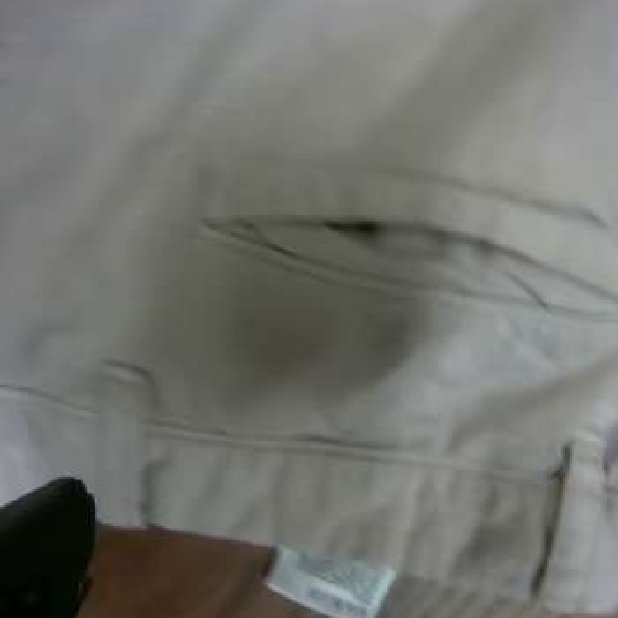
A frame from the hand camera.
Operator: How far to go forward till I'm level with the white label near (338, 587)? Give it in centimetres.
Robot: Roughly 5.5 cm.
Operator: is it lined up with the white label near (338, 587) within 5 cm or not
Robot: No
